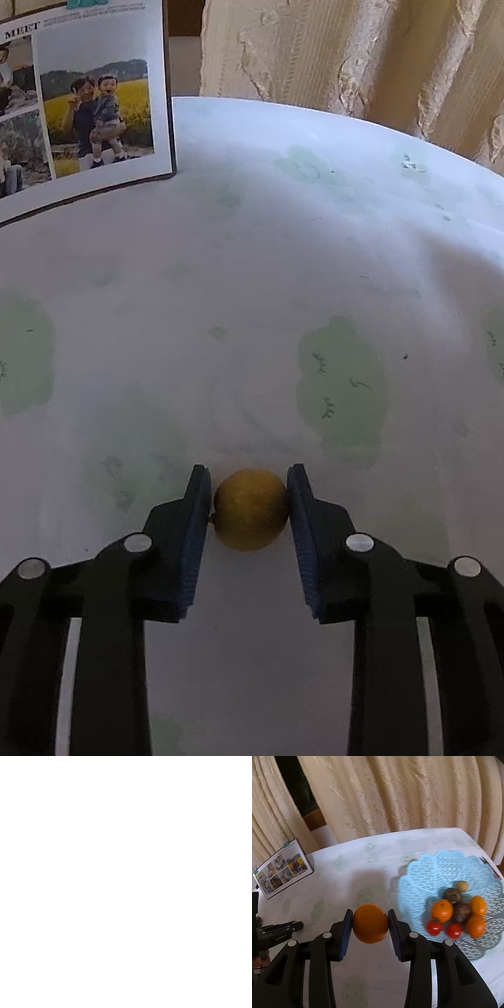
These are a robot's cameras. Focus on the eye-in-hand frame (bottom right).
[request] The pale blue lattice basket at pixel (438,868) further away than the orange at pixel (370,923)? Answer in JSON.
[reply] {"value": true}
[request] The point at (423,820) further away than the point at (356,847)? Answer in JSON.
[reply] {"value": true}
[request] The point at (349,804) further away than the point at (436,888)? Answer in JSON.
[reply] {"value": true}
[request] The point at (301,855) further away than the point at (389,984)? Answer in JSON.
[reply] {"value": true}
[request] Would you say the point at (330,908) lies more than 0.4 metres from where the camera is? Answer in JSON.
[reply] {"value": false}
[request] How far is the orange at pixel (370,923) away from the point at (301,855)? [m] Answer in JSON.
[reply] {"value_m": 0.38}
